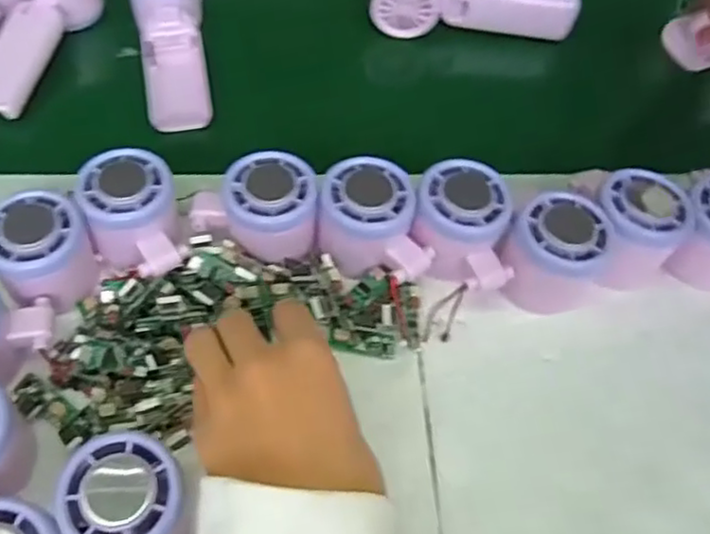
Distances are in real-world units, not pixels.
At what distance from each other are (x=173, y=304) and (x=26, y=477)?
118 mm

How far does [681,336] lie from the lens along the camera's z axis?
421 millimetres

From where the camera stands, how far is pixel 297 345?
0.989 feet

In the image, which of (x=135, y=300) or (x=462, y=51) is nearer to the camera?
(x=135, y=300)

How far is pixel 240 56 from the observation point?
853 mm

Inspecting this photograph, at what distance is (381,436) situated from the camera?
38.1 centimetres

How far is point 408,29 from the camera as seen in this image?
0.576m

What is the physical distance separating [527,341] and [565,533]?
107 mm

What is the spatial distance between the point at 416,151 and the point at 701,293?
0.465 meters

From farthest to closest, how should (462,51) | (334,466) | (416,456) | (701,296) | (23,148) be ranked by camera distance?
1. (462,51)
2. (23,148)
3. (701,296)
4. (416,456)
5. (334,466)

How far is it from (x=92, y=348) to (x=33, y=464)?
0.069m

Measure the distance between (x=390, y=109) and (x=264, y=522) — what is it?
67.8 cm

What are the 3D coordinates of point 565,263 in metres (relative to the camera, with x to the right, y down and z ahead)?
(0.117, -0.002, 0.393)

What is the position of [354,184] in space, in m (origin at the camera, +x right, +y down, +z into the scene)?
(-0.001, -0.049, 0.399)

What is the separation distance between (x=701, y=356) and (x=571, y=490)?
0.117 meters

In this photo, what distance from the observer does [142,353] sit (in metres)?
0.361

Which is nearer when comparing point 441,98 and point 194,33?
point 194,33

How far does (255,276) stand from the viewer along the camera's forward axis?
1.297 feet

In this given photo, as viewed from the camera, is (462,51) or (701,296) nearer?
(701,296)

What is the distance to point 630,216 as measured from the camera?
41.1 centimetres

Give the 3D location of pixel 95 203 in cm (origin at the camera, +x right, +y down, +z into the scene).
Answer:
(-14.8, -3.6, 37.7)

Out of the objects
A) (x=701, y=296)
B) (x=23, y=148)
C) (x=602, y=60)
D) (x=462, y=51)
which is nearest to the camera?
(x=701, y=296)

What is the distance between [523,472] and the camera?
380mm
